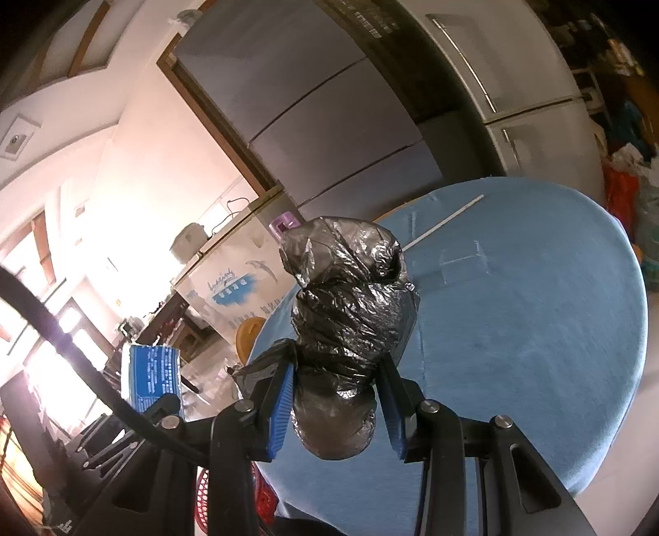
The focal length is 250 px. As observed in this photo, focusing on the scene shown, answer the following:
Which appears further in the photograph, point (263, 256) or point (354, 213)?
point (263, 256)

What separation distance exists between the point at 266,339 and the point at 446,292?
0.437 metres

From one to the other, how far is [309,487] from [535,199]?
64.6cm

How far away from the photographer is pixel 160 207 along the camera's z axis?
80.91 inches

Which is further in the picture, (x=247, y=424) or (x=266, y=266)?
(x=266, y=266)

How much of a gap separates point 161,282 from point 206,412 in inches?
76.94

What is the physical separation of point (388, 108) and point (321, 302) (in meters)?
0.834

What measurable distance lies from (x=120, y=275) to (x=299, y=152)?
13.309 ft

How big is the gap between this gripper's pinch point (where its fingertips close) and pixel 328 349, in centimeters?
2.6

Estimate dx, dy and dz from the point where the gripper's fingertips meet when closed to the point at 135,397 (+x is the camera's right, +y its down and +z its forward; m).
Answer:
(-0.171, 0.057, 0.024)

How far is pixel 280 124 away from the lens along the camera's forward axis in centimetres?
77.5

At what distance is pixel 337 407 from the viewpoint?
10.4cm

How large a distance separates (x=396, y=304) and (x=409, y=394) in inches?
1.65

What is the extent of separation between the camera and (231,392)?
170.3 cm

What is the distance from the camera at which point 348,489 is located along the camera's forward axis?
0.711ft

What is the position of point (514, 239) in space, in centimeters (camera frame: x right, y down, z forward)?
(31.6, -8.4, 35.0)

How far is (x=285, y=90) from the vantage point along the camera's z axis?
681mm

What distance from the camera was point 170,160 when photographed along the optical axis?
1707 mm

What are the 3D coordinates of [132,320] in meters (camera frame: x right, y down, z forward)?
(-3.913, 0.617, 3.790)

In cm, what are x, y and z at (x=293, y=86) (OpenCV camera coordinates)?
(-13.3, -70.1, 66.8)

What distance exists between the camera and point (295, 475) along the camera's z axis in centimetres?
26.5

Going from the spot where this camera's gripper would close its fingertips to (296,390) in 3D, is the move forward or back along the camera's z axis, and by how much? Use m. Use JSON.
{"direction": "back", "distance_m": 0.019}

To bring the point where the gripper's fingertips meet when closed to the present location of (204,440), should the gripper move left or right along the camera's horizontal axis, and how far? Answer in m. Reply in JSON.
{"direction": "left", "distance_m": 0.041}

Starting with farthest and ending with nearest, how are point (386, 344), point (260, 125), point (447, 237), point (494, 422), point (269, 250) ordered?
point (269, 250), point (260, 125), point (447, 237), point (386, 344), point (494, 422)

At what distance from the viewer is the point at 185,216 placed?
204.9 cm

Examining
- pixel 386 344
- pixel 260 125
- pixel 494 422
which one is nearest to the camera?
pixel 494 422

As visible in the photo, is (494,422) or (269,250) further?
(269,250)
